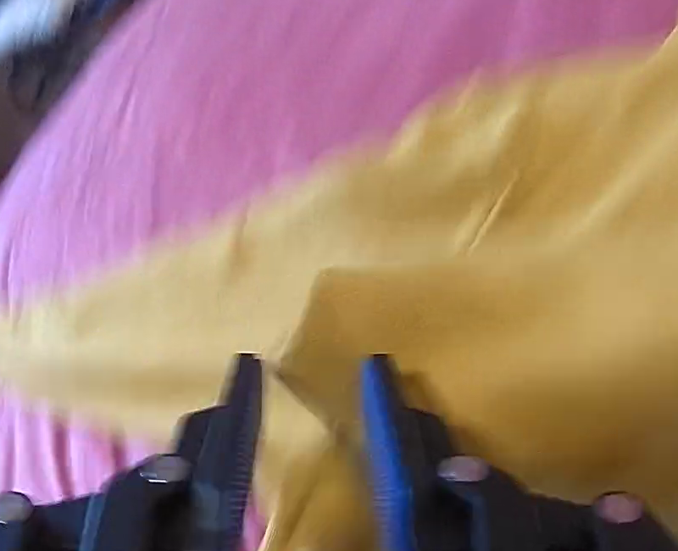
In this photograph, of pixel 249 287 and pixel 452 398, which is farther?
pixel 249 287

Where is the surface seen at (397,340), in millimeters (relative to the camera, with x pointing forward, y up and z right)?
(135, -17, 15)

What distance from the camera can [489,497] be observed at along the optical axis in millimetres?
71

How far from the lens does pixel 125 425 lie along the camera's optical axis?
0.19 m

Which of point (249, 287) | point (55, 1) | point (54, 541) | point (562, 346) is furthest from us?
point (55, 1)

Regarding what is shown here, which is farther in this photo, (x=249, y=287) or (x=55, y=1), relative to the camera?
(x=55, y=1)

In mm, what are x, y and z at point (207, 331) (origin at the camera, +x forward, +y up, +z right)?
(186, -21, -48)

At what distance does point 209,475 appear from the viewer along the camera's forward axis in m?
0.08

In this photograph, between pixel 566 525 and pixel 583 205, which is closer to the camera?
pixel 566 525

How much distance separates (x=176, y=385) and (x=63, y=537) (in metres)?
0.12

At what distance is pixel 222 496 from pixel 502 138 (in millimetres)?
118

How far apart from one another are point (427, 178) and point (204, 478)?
0.11 m

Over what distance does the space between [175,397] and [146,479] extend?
0.359 ft

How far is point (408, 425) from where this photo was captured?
0.09 metres

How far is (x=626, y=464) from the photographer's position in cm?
10.0

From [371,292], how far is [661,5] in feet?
0.42

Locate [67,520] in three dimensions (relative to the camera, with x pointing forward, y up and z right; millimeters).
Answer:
(68, -40, -42)

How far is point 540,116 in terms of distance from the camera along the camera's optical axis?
13.6cm

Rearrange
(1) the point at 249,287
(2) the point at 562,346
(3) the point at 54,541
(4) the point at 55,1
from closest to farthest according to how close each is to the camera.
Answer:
(3) the point at 54,541 → (2) the point at 562,346 → (1) the point at 249,287 → (4) the point at 55,1

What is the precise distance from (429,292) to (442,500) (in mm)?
65

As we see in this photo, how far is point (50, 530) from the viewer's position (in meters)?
0.07

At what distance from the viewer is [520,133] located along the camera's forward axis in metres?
0.14

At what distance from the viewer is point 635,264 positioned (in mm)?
110
